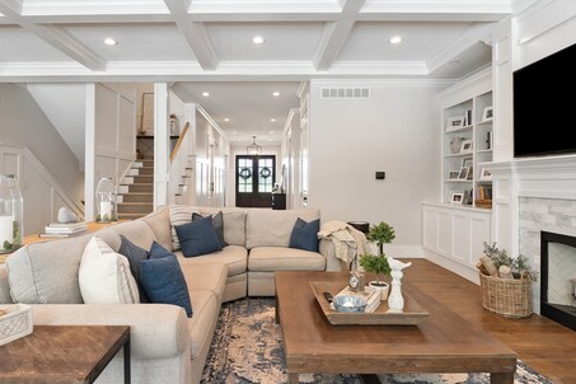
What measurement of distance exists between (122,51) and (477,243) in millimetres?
4974

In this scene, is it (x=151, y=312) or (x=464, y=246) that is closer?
(x=151, y=312)

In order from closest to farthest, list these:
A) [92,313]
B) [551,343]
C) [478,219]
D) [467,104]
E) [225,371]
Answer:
[92,313]
[225,371]
[551,343]
[478,219]
[467,104]

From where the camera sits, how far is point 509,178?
12.5ft

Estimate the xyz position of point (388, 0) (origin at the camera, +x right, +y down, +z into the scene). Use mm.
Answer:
(922, -1789, 3539)

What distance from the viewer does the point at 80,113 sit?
250 inches

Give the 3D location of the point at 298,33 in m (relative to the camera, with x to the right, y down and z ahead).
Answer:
(0.10, -1.80, 4.21)

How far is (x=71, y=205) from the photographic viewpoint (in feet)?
24.0

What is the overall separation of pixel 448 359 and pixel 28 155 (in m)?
6.91

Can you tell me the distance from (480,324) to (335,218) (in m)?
2.88

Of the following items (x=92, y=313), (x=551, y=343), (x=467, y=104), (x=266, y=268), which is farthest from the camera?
(x=467, y=104)

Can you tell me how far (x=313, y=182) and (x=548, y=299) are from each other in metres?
3.21

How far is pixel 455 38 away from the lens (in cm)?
449

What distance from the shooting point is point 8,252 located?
2.00 metres

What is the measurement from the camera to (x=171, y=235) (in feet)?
12.1

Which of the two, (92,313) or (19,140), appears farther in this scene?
(19,140)

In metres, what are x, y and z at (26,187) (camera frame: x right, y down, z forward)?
(-4.47, -0.08, 5.96)

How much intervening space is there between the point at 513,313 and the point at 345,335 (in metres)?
2.32

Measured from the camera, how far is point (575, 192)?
3.07 metres

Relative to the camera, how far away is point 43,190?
252 inches

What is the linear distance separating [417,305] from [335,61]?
4007 millimetres

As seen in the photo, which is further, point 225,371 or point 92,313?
point 225,371

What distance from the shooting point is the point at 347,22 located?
375cm
